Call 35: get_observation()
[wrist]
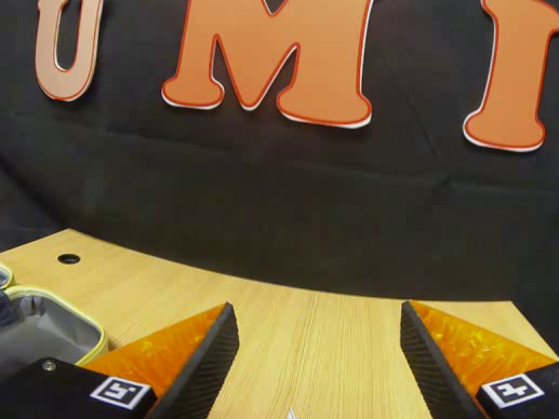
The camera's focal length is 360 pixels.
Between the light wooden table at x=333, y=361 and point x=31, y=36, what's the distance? About 1058 mm.
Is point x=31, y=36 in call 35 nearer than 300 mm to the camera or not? No.
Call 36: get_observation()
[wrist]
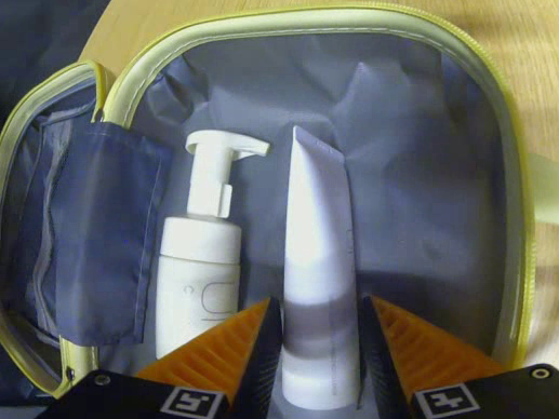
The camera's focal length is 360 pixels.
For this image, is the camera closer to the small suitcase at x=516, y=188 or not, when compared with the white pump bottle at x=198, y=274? Yes.
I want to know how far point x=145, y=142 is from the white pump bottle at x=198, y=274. About 101 mm.
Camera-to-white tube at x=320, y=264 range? About 143 mm.
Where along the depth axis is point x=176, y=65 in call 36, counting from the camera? About 192 mm.
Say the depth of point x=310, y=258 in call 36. About 144 mm.
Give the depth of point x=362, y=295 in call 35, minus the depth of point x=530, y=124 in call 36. 544 mm.
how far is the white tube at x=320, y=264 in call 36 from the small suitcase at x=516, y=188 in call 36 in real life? About 83 mm.
